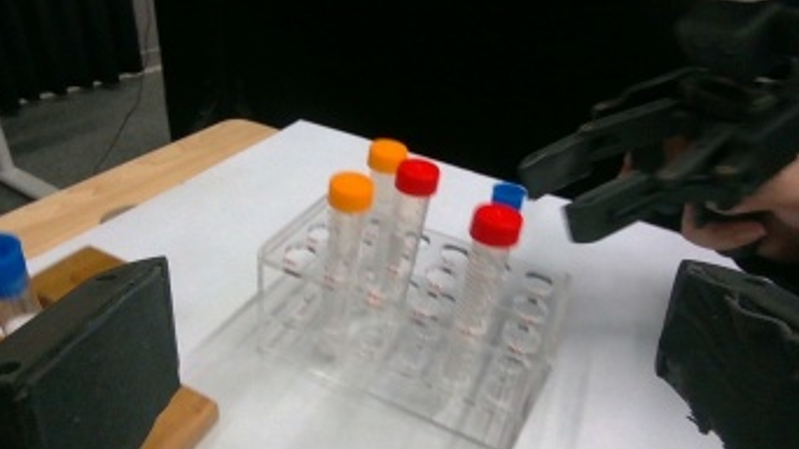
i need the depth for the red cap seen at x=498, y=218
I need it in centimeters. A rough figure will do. About 21 centimeters.
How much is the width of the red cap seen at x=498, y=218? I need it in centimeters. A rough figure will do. About 2 centimeters.
